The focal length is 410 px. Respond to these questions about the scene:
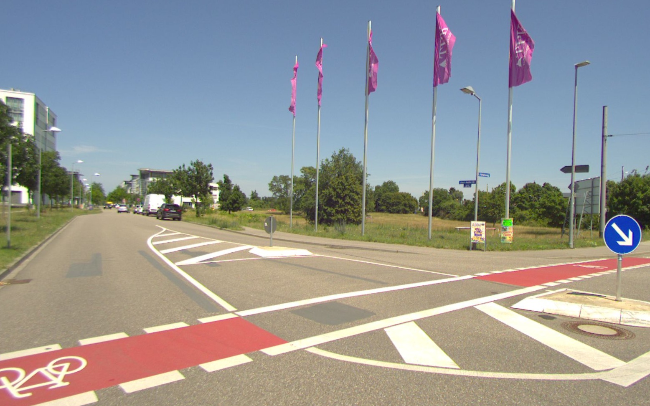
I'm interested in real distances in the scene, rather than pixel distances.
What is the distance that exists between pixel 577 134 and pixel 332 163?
164 feet

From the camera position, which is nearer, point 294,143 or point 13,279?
point 13,279

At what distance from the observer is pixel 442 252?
1609cm

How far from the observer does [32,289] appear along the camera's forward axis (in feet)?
26.3

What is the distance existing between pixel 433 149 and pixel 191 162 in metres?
27.6

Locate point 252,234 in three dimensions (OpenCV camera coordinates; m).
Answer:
(-4.00, 1.72, 23.35)

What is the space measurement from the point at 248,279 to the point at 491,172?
13233mm

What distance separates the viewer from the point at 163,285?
27.2ft

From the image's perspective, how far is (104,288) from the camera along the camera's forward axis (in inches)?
314

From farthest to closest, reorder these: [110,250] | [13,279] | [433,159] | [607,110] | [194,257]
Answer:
[607,110] > [433,159] > [110,250] > [194,257] > [13,279]

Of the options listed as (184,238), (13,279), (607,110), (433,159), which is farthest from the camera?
(607,110)

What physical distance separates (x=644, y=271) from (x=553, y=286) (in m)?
4.84

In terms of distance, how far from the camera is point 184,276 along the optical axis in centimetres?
920

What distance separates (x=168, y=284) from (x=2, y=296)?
103 inches

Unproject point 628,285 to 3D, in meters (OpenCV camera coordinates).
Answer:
(6.57, 1.72, 8.60)

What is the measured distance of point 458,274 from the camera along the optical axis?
9.92 meters

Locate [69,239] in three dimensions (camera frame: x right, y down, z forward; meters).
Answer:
(-10.77, 1.51, 18.13)

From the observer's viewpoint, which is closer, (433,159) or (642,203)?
(433,159)

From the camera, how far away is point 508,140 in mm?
20536

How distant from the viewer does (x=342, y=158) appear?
2706 inches

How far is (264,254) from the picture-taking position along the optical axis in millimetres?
12940

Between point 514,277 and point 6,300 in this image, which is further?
point 514,277

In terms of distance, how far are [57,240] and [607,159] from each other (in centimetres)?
3293
